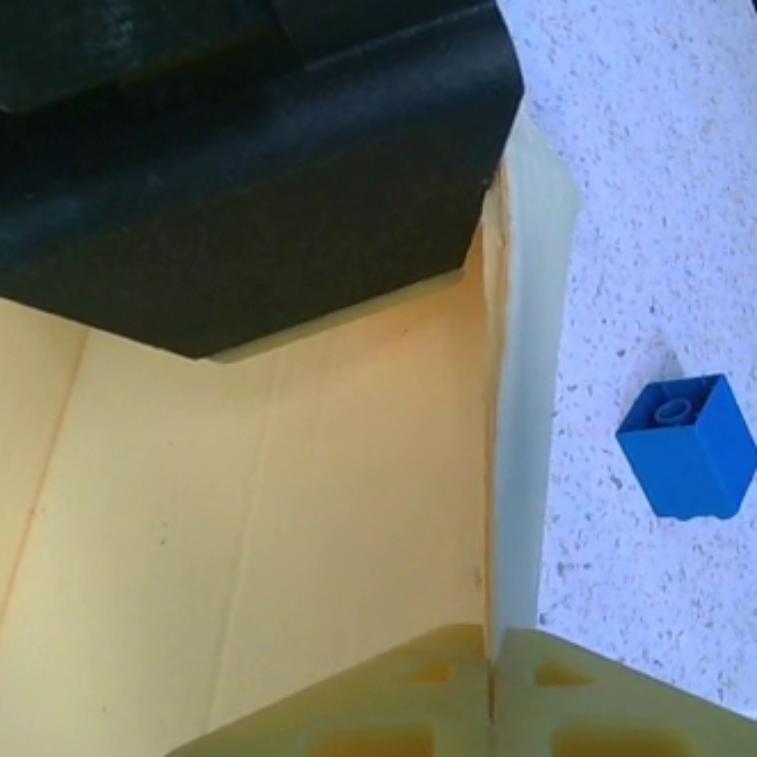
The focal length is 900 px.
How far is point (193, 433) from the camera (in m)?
0.144
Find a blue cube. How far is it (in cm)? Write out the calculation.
Position in the image: (687, 440)
Edges: (660, 382), (720, 518)
Size in the image = √((720 − 660)² + (518 − 382)²) = 149 px
Physical size ≈ 5.3 cm
Depth = focal length × physical size / size in the image = 900 × 5.3 / 149 = 32.0 cm
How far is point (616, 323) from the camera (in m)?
0.327
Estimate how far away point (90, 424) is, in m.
0.158
